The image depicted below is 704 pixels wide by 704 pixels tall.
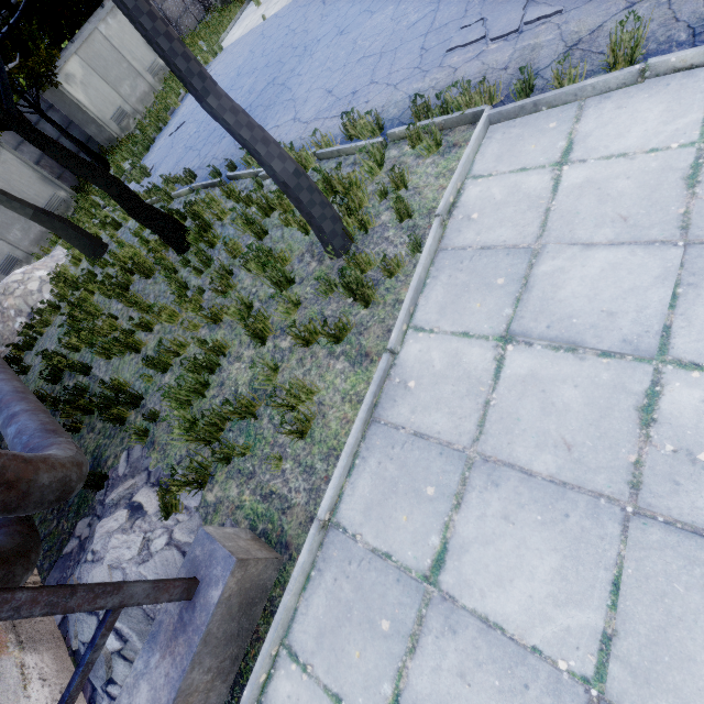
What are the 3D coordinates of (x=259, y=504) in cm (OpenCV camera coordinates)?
(-97, 159, 367)

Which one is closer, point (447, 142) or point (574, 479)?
point (574, 479)

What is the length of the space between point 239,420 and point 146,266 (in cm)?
552

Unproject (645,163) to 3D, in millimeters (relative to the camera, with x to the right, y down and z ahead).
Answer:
(2557, -1645, 3070)

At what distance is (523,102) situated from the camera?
157 inches

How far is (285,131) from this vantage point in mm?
7641

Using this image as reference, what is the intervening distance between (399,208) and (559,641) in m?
4.12

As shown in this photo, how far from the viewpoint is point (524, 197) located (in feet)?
11.8

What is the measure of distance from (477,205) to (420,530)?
3318 millimetres

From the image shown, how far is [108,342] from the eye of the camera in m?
6.72

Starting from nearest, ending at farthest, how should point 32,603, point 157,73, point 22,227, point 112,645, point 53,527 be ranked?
point 32,603 < point 112,645 < point 53,527 < point 22,227 < point 157,73

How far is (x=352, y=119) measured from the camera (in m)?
5.69

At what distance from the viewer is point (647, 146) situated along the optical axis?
3.12 m

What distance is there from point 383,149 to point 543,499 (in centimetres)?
489

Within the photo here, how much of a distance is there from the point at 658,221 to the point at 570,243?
1.97 ft

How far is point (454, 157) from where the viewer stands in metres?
4.40

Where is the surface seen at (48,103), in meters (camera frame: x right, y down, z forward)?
(-15.83, -12.96, 18.39)

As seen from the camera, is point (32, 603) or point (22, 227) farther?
point (22, 227)

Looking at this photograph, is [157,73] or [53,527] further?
[157,73]

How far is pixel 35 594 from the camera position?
6.69ft

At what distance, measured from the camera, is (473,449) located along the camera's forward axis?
2793 mm

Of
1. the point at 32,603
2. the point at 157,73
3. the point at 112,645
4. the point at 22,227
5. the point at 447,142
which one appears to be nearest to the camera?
the point at 32,603

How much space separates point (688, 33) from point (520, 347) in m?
3.59
